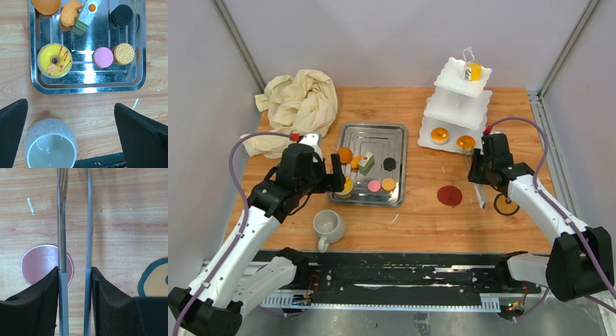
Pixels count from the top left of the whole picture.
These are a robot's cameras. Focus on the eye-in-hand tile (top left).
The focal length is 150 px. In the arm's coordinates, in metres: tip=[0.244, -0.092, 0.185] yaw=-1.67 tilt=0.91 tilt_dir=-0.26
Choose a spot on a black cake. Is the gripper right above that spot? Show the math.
Black cake: pixel (121, 15)
Where the gripper would land: (55, 95)
Gap right in the image ≈ 0.139 m
Gap up in the image ≈ 0.177 m
Image right, in the arm's axes = (cos(yaw), sin(yaw)) = (cos(-1.67), sin(-1.67)) = (-0.099, -0.995)
Image up, in the arm's axes = (-sin(yaw), cos(yaw)) = (0.995, -0.099)
Move = gap right × image right + gap up × image up = 0.139 × (-0.099, -0.995) + 0.177 × (0.995, -0.099) = (0.162, -0.156) m
New position = tip + move = (0.244, -0.092) + (0.162, -0.156) = (0.406, -0.248) m
Length of the move = √(0.162² + (-0.156)²) = 0.225 m
Lined up (within 0.02 m)? 0.225 ≥ 0.02, so no
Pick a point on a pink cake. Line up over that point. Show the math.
Pink cake: pixel (103, 57)
Where the gripper would land: (55, 95)
Gap right in the image ≈ 0.101 m
Gap up in the image ≈ 0.085 m
Image right, in the arm's axes = (cos(yaw), sin(yaw)) = (cos(-1.67), sin(-1.67)) = (-0.099, -0.995)
Image up, in the arm's axes = (-sin(yaw), cos(yaw)) = (0.995, -0.099)
Move = gap right × image right + gap up × image up = 0.101 × (-0.099, -0.995) + 0.085 × (0.995, -0.099) = (0.075, -0.109) m
New position = tip + move = (0.244, -0.092) + (0.075, -0.109) = (0.319, -0.201) m
Length of the move = √(0.075² + (-0.109)²) = 0.132 m
Lined up already (within 0.02 m)? 0.132 ≥ 0.02, so no
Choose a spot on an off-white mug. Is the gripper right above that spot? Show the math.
Off-white mug: pixel (50, 143)
Where the gripper would land: (55, 95)
Gap right in the image ≈ -0.010 m
Gap up in the image ≈ -0.100 m
Image right, in the arm's axes = (cos(yaw), sin(yaw)) = (cos(-1.67), sin(-1.67)) = (-0.099, -0.995)
Image up, in the arm's axes = (-sin(yaw), cos(yaw)) = (0.995, -0.099)
Move = gap right × image right + gap up × image up = -0.010 × (-0.099, -0.995) + (-0.100) × (0.995, -0.099) = (-0.099, 0.020) m
New position = tip + move = (0.244, -0.092) + (-0.099, 0.020) = (0.145, -0.072) m
Length of the move = √((-0.099)² + 0.020²) = 0.101 m
Lined up (within 0.02 m)? 0.101 ≥ 0.02, so no
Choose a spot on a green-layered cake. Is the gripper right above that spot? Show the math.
Green-layered cake: pixel (83, 19)
Where the gripper would land: (55, 95)
Gap right in the image ≈ 0.046 m
Gap up in the image ≈ 0.149 m
Image right, in the arm's axes = (cos(yaw), sin(yaw)) = (cos(-1.67), sin(-1.67)) = (-0.099, -0.995)
Image up, in the arm's axes = (-sin(yaw), cos(yaw)) = (0.995, -0.099)
Move = gap right × image right + gap up × image up = 0.046 × (-0.099, -0.995) + 0.149 × (0.995, -0.099) = (0.144, -0.061) m
New position = tip + move = (0.244, -0.092) + (0.144, -0.061) = (0.388, -0.153) m
Length of the move = √(0.144² + (-0.061)²) = 0.156 m
Lined up (within 0.02 m)? 0.156 ≥ 0.02, so no
